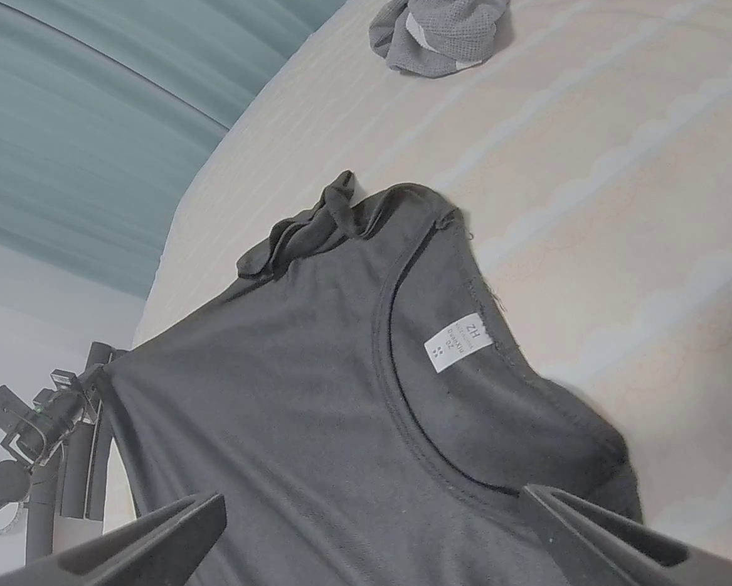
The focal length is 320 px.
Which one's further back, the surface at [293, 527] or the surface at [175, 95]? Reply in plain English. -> It would be the surface at [175, 95].
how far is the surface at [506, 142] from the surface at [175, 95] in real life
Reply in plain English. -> Estimated: 160.7 cm.
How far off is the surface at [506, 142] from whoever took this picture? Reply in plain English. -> 19.6 cm from the camera.
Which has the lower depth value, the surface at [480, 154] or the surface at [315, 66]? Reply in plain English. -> the surface at [480, 154]
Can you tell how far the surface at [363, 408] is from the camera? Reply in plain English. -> The camera is 18.8 cm from the surface at [363, 408].
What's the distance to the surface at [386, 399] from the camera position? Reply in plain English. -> It's 17.9 cm away.
